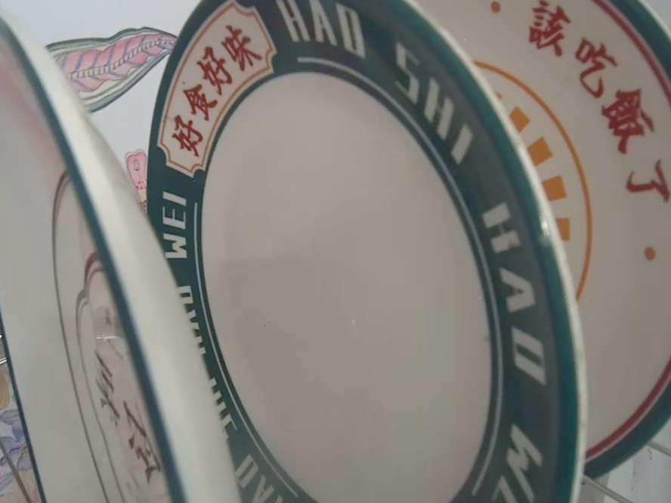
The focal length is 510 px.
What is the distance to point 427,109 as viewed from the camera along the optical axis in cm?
11.3

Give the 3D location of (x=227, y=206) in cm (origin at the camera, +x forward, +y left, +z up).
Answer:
(18.6, 4.1, 1.6)

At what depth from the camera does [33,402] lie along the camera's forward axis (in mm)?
197

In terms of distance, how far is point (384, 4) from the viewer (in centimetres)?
10.8

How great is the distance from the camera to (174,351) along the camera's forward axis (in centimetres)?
6.4

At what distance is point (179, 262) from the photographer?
7.98 inches

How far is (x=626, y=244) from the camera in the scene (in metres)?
0.162

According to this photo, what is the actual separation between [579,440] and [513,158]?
0.164 ft

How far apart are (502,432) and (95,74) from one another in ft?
1.259

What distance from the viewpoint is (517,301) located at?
0.107m

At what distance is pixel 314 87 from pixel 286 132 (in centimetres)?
2.0

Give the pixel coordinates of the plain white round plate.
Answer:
(47, 233)

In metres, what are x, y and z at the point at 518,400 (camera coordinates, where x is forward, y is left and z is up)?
(0.114, -0.038, -0.030)

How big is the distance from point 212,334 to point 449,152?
0.129m

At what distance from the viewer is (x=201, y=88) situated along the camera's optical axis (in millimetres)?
175

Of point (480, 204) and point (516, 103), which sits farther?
point (516, 103)

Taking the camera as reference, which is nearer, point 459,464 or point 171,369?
point 171,369

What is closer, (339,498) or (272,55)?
(272,55)
